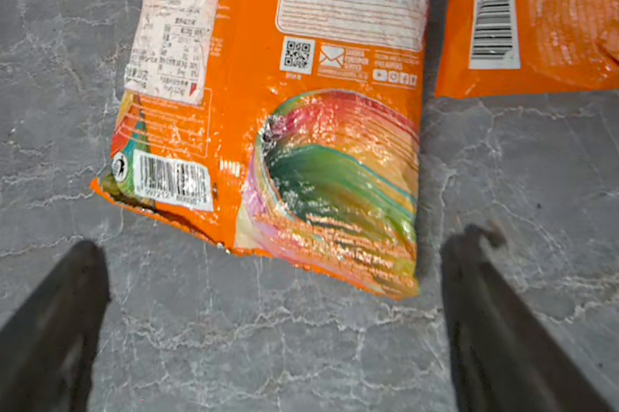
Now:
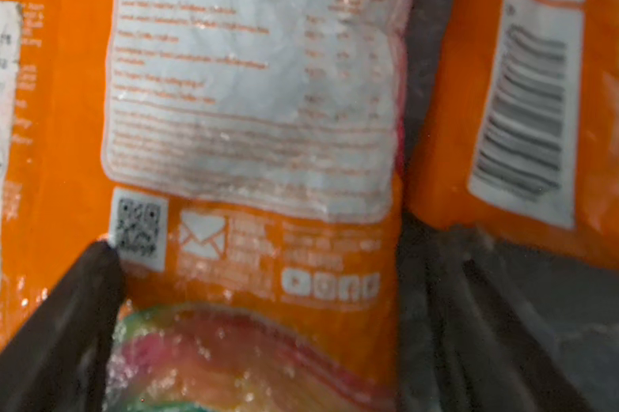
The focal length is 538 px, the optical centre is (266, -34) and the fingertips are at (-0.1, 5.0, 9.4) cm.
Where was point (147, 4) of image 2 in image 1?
out of view
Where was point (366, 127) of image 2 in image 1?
[414, 10]
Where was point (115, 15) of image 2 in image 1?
out of view
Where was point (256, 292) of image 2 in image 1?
[359, 81]
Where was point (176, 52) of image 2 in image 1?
out of view
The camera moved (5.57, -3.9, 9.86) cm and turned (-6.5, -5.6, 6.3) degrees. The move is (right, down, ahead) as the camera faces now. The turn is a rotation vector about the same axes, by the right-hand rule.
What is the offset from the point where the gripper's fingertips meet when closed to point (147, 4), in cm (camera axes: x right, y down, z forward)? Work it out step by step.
In image 1: out of view, so can't triangulate
Estimated depth ≈ 10.2 cm
Right of the camera = (x - centre x) · depth / focal length = (147 - 266) · 10.2 / 538 = -2.3 cm
Down from the camera = (y - centre y) · depth / focal length = (4 - (-34)) · 10.2 / 538 = 0.7 cm
Offset = (right, down, depth) - fingertips = (-2.3, 0.7, 10.2) - (-0.1, 5.0, 9.4) = (-2.2, -4.3, 0.8) cm
Is that point where the fingertips would close? no
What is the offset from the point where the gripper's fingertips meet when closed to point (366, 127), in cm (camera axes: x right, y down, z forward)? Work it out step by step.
In image 1: (414, 10)
Lens distortion: small
With the camera's turn undone = (414, 10) rotated by (6.5, 5.6, -6.3) degrees = (473, -71)
Shift in y = -71 - 127 = -198 px
Pixels from centre = -71 - (-34) = -37 px
Depth = (focal length · move down - pixels from centre · move ahead) / shift = (538 · (-3.9) - (-37) · 9.86) / (-198) = (-2098.2 - (-364.82)) / (-198) = -1733.38 / (-198) = 8.8 cm
Right of the camera = (x - centre x) · depth / focal length = (366 - 266) · 8.8 / 538 = 1.6 cm
Down from the camera = (y - centre y) · depth / focal length = (127 - (-34)) · 8.8 / 538 = 2.6 cm
Offset = (right, down, depth) - fingertips = (1.6, 2.6, 8.8) - (-0.1, 5.0, 9.4) = (1.7, -2.4, -0.6) cm
Is that point where the fingertips would close? no
